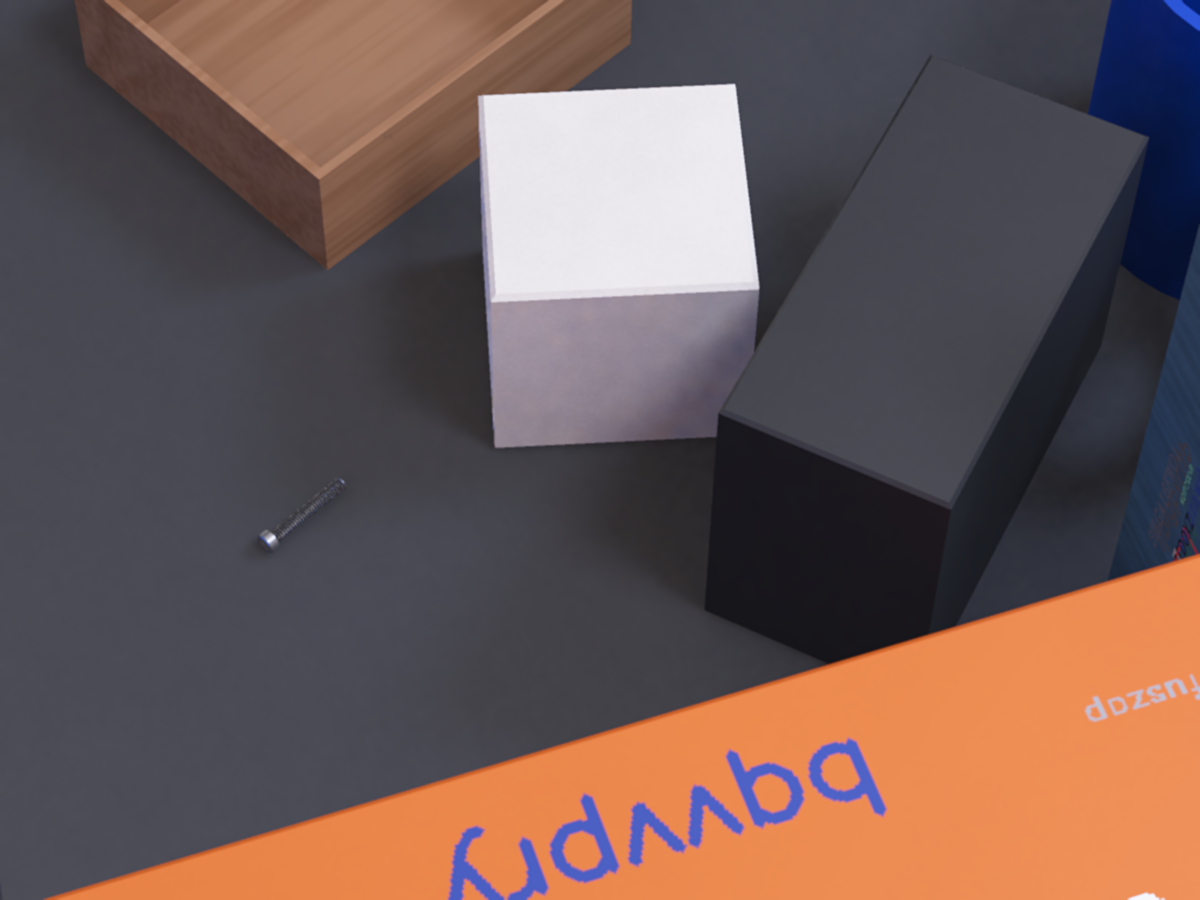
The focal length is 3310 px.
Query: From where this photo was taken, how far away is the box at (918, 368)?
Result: About 62.2 cm
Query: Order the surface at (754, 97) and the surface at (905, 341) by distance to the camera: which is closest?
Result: The surface at (905, 341)
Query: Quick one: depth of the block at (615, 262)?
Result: About 65.8 cm
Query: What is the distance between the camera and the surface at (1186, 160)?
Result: About 68.6 cm
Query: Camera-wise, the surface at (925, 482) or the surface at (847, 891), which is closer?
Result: The surface at (847, 891)
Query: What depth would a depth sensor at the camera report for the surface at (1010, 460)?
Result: About 65.2 cm
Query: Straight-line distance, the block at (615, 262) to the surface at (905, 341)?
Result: About 6.6 cm
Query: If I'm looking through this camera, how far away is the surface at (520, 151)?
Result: About 67.4 cm
